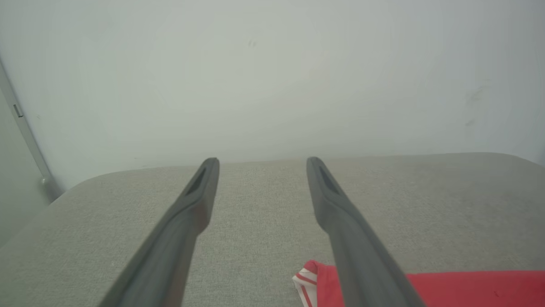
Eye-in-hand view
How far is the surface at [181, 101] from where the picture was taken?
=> Approx. 62.9 centimetres.
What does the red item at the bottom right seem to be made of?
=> Fabric
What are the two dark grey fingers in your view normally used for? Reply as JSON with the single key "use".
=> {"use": "grasping and holding objects"}
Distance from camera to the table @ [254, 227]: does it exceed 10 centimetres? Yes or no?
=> Yes.
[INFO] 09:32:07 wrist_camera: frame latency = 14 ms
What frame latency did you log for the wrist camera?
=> The logged frame latency was 14 ms.
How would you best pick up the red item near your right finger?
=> Pinch a raised fold near its corner and lift it slowly so that it doesn't slip out.
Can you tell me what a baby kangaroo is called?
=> A baby kangaroo is called a joey.
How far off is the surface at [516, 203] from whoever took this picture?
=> Approx. 35.6 centimetres.
